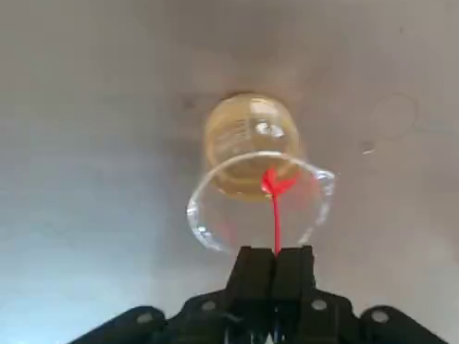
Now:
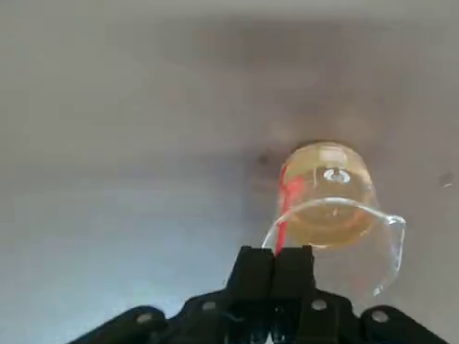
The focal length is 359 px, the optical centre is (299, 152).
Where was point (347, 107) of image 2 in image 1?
[279, 60]
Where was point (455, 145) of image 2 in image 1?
[378, 112]
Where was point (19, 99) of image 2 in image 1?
out of view
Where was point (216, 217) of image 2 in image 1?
[131, 163]
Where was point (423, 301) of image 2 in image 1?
[333, 260]
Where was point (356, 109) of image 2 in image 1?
[288, 64]
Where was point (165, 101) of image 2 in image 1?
[79, 26]
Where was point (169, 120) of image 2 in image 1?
[83, 49]
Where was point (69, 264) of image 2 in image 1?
out of view
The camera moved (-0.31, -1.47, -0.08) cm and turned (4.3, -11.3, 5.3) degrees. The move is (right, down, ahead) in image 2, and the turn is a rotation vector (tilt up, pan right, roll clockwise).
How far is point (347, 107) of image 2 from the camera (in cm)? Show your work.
Same point in image 1: (279, 60)
Lens distortion: small
Corrected for the turn = (279, 60) rotated by (-4.3, 11.3, -5.3) degrees = (343, 87)
Disparity in y = 87 - 107 = -20 px
Pixels from centre = 87 - 152 = -65 px
Depth = (focal length * move down - pixels from centre * move ahead) / disparity = (359 * (-1.47) - (-65) * (-0.08)) / (-20) = (-527.73 - 5.2) / (-20) = -532.93 / (-20) = 26.6 cm
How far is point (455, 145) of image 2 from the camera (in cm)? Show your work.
Same point in image 1: (378, 112)
Lens distortion: small
Corrected for the turn = (378, 112) rotated by (-4.3, 11.3, -5.3) degrees = (453, 126)
Disparity in y = 126 - 145 = -19 px
Pixels from centre = 126 - 152 = -26 px
Depth = (focal length * move down - pixels from centre * move ahead) / disparity = (359 * (-1.47) - (-26) * (-0.08)) / (-19) = (-527.73 - 2.08) / (-19) = -529.81 / (-19) = 27.9 cm
